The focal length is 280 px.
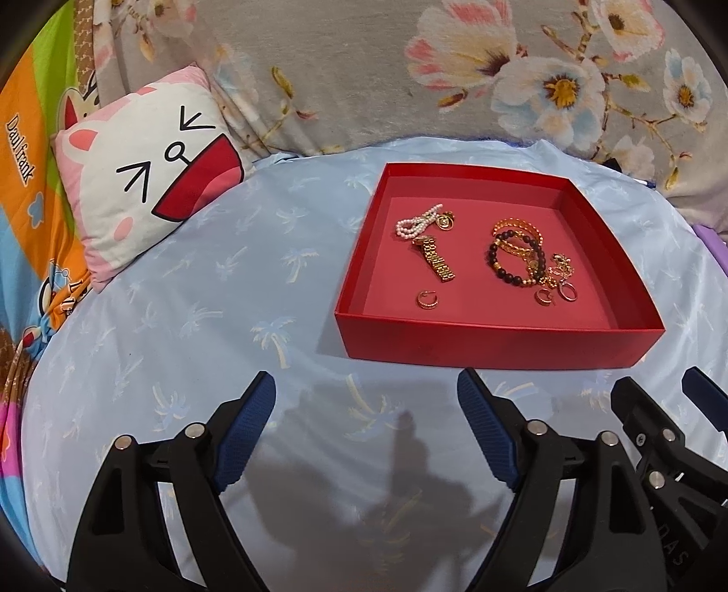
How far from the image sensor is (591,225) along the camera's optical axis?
0.724 ft

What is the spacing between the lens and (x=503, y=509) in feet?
0.351

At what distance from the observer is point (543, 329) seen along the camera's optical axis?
133 mm

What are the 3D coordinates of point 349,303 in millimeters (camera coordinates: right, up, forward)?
(-10, -5, 183)

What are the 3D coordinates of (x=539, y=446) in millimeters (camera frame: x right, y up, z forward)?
(48, -41, 57)

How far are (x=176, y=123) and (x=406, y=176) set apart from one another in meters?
0.389

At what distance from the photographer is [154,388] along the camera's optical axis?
18.3 centimetres

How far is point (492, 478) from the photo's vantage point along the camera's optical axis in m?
0.122

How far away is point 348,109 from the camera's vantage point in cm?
41.1

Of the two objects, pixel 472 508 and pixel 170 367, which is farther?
pixel 170 367

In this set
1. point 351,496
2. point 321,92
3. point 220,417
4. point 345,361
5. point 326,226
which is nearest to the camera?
point 220,417

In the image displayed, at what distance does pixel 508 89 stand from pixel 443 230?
0.303 m

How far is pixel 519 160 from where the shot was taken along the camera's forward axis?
1.133ft

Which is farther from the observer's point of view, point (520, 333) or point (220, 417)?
point (520, 333)

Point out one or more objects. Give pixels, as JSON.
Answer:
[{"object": "cartoon sheet", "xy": [21, 150]}, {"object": "gold chain bangle", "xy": [519, 228]}, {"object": "dark bead bracelet", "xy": [514, 260]}, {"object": "pearl bracelet", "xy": [417, 223]}]

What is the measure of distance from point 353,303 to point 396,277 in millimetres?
65

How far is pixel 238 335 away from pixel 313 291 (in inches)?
3.01

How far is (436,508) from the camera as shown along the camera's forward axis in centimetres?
11.6
